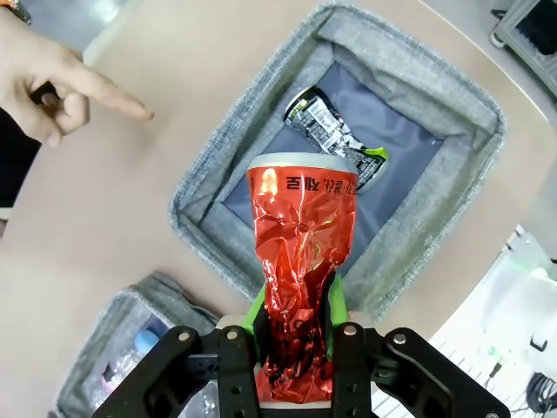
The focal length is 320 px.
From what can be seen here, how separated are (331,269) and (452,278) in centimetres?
27.6

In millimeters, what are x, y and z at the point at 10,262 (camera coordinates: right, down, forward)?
(-482, 87, 407)

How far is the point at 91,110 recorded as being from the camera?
0.381m

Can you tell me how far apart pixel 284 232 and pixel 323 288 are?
0.030m

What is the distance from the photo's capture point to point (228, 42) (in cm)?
35.8

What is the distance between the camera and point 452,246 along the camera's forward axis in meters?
0.330

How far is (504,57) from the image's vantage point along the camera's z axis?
3.309 ft

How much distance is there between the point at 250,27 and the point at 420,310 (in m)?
0.406

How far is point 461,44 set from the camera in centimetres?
32.1

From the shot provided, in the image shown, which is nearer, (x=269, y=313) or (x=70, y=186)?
(x=269, y=313)

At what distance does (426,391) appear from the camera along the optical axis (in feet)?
0.275

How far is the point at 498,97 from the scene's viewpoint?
0.319 m

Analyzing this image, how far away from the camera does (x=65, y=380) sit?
306 mm

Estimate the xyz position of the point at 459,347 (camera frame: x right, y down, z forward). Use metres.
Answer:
(0.313, 0.235, 0.462)

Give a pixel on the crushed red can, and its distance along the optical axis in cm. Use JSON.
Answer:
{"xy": [300, 282], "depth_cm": 12.0}

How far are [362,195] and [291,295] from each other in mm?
236

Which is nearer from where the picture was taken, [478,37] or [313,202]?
[313,202]

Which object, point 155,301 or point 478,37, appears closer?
point 155,301
